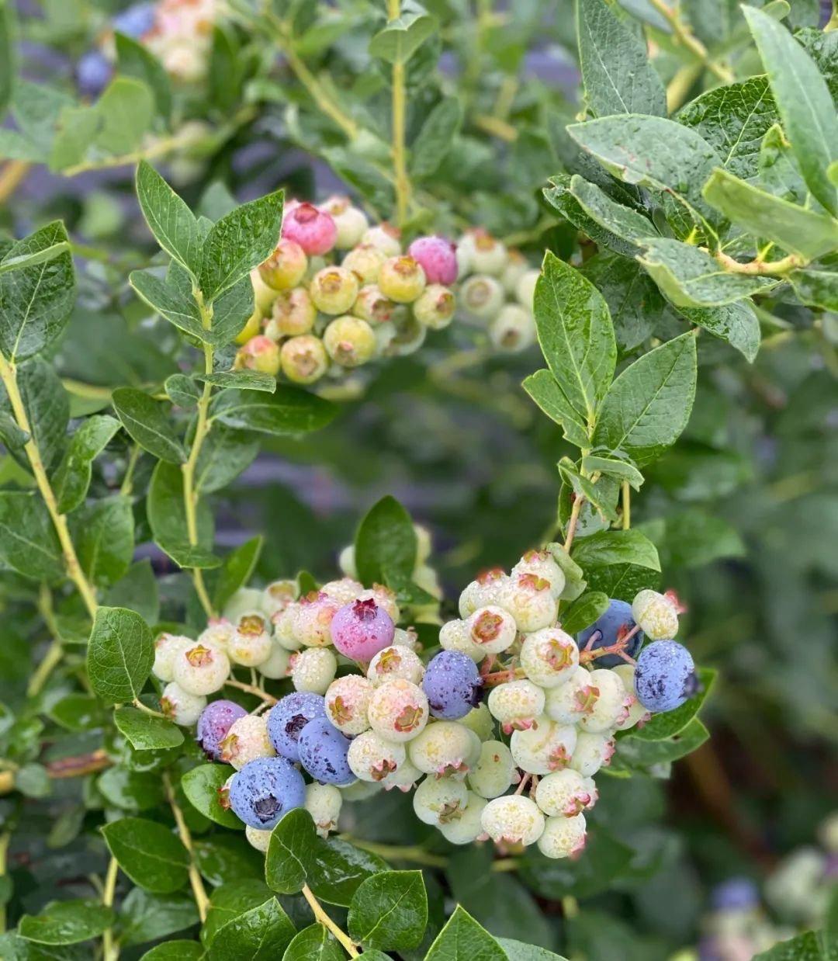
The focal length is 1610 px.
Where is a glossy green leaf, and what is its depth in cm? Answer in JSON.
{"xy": [119, 654], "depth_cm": 35.3}
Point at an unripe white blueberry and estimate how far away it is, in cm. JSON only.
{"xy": [445, 750], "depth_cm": 33.4}
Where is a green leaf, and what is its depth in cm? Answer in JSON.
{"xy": [574, 334], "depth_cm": 35.2}
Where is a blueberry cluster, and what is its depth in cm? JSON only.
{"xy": [427, 705], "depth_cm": 33.3}
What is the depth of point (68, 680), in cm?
44.7
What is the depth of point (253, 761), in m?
0.34
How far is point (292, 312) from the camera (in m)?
0.40
